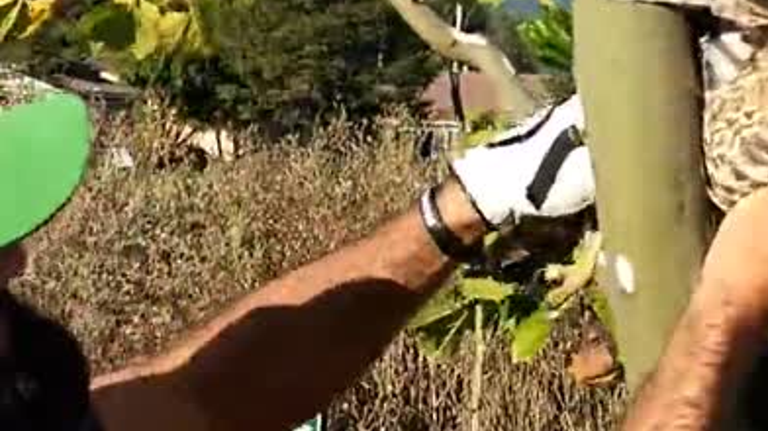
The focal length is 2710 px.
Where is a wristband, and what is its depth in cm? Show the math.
Position in the image: (441, 230)
Edge pixels: (420, 196), (465, 261)
Size in the image = √((465 - 420)² + (261 - 196)²) = 79 px
Physical size ≈ 7.1 cm
Distance from the camera = focal length · physical size / size in the image = 2710 · 7.1 / 79 = 243.6 cm
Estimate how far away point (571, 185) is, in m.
2.153
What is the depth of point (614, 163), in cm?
181.2
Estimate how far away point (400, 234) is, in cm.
248.4
